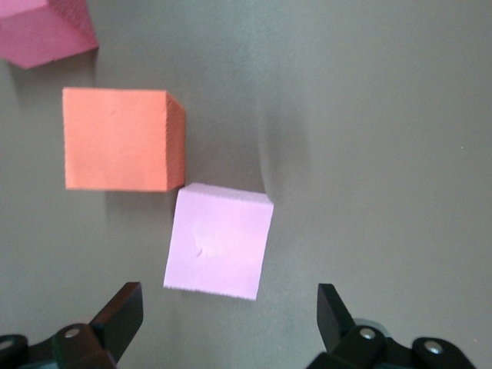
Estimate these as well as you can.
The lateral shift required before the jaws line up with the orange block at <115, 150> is 7cm to the left.
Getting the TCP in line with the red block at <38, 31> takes 12cm to the left and 16cm up.
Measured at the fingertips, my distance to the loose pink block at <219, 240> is 4cm.
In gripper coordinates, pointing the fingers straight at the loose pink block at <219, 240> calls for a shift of 1cm to the left and 3cm up.
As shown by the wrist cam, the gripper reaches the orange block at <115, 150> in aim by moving up.
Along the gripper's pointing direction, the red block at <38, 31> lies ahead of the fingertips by 4cm.
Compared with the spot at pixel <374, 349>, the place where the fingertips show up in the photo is higher.
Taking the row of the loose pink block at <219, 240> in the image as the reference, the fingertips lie below it.
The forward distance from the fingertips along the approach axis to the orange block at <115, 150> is 2cm.
